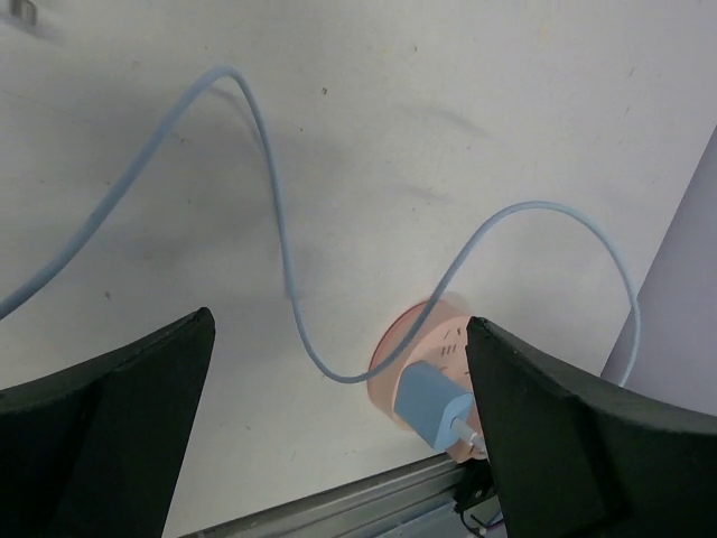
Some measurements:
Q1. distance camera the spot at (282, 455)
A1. Roughly 30.4 centimeters.

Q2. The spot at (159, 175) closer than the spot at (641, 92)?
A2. Yes.

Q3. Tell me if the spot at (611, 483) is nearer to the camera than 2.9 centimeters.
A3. No.

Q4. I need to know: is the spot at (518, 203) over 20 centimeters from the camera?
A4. Yes.

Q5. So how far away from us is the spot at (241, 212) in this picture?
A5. Roughly 22.1 centimeters.

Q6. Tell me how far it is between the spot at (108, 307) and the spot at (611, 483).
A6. Roughly 20.3 centimeters.

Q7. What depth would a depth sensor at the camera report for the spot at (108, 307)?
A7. Roughly 19.8 centimeters.

